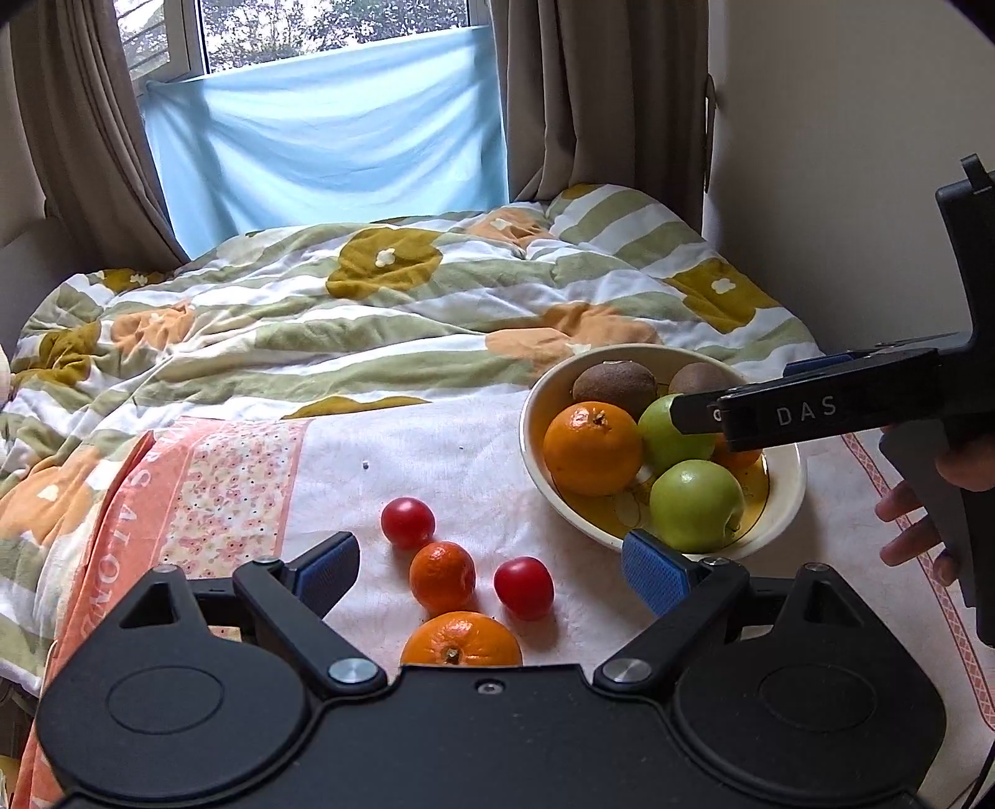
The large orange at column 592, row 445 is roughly 6.0 cm across.
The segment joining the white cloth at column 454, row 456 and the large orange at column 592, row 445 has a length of 10.9 cm.
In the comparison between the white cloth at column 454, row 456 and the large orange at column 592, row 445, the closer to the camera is the large orange.
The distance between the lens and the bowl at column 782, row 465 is 27.6 cm.
